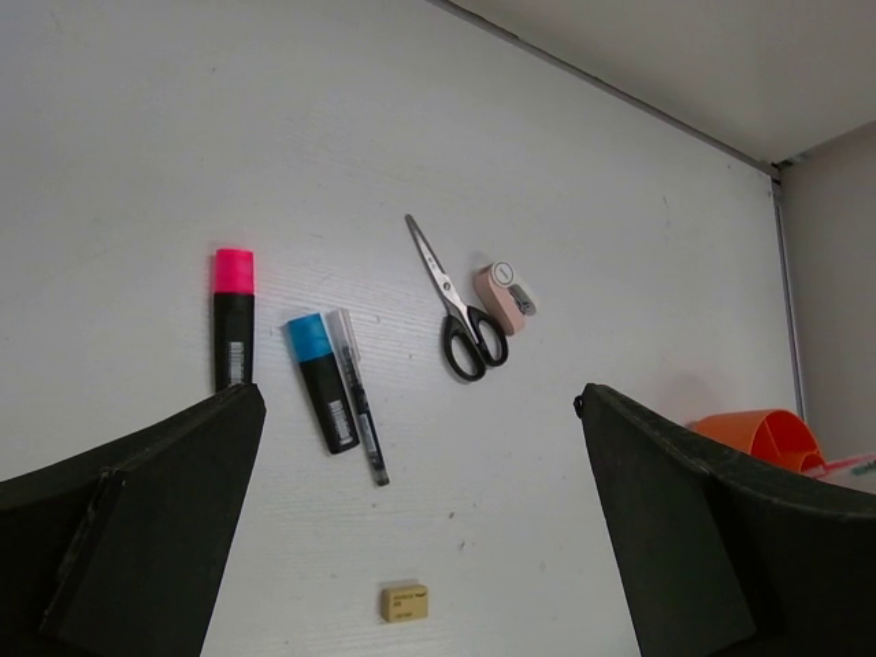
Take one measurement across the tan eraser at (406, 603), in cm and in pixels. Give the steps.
True size ≈ 3.6 cm
Edge pixels: (381, 606), (428, 601)
Apparent size = sqrt((428 - 381)^2 + (606 - 601)^2) = 47 px
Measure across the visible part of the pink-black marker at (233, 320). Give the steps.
True size ≈ 2.6 cm
Edge pixels: (214, 320), (253, 320)
Apparent size = 253 - 214 = 39 px
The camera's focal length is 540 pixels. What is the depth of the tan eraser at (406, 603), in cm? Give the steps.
Depth = focal length * true size / apparent size = 540 * 3.6 / 47 = 41.4 cm
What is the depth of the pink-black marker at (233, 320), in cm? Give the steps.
Depth = focal length * true size / apparent size = 540 * 2.6 / 39 = 36.0 cm
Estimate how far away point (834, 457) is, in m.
0.767
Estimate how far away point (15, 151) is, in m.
0.333
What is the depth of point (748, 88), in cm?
67.1
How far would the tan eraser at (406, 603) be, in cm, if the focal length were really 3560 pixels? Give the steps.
Depth = focal length * true size / apparent size = 3560 * 3.6 / 47 = 272.7 cm
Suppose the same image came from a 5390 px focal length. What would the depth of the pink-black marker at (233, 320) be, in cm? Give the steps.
Depth = focal length * true size / apparent size = 5390 * 2.6 / 39 = 359.3 cm
